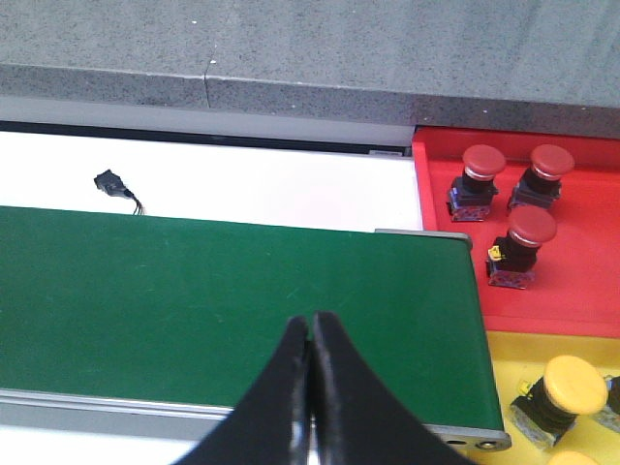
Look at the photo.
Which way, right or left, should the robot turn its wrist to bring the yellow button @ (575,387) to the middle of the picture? right
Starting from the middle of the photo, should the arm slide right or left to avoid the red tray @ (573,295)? left
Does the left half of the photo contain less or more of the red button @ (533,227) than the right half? less
